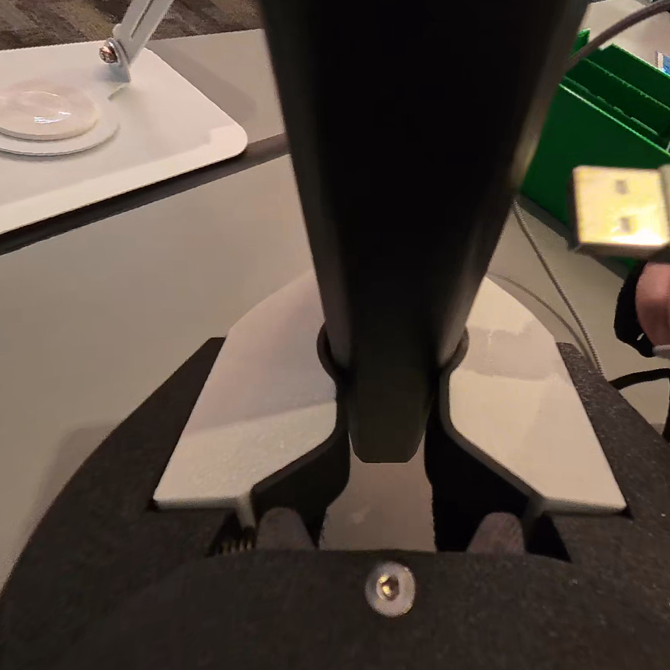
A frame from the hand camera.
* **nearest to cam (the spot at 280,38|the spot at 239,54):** the spot at 280,38
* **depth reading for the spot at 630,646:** 45 millimetres
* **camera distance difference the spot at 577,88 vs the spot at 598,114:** 152 millimetres
